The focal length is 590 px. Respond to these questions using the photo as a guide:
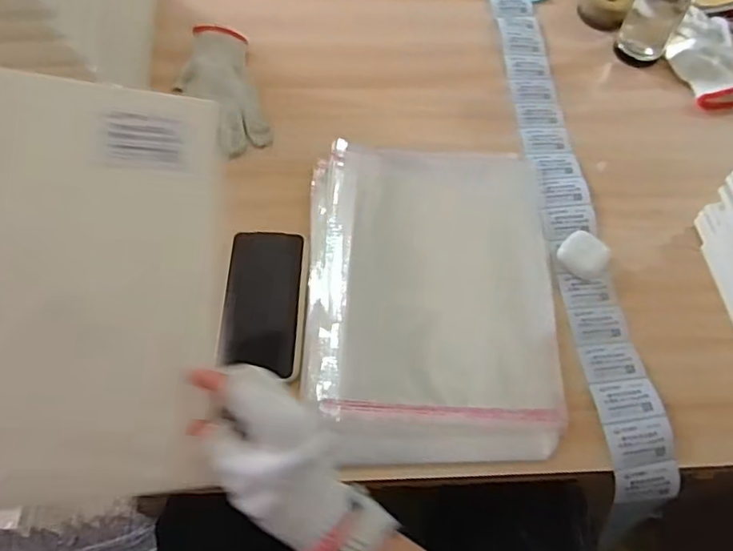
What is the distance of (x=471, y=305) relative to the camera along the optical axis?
589 mm

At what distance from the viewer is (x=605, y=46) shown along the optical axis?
77.0 cm

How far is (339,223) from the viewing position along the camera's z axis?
63.3 cm

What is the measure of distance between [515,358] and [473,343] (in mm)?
43

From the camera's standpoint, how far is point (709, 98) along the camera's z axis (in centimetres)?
71.5

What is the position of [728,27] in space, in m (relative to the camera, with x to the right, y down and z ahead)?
(0.474, -0.324, 0.770)

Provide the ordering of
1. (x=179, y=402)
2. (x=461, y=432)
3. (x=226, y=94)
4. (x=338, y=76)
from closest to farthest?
(x=179, y=402)
(x=461, y=432)
(x=226, y=94)
(x=338, y=76)

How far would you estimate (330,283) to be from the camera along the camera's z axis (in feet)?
1.966

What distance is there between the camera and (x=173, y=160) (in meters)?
0.397

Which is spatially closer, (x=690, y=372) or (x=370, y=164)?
(x=690, y=372)

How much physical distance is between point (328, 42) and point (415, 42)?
118 millimetres

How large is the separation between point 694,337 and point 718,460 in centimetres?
12.1

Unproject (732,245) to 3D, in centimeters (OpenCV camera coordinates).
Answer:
(35.8, -2.9, 57.6)

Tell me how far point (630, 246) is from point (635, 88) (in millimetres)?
233

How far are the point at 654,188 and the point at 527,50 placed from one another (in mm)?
256

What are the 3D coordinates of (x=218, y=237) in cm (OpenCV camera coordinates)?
(-15.2, -3.9, 60.4)

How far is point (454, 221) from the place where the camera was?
2.077 ft

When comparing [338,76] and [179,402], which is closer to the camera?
[179,402]

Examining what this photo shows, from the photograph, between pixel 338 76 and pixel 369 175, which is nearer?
pixel 369 175

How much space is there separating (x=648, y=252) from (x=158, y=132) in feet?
1.687

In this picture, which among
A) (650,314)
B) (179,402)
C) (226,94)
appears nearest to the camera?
(179,402)

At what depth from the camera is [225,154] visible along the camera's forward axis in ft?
2.224

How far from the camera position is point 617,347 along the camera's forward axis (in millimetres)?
586
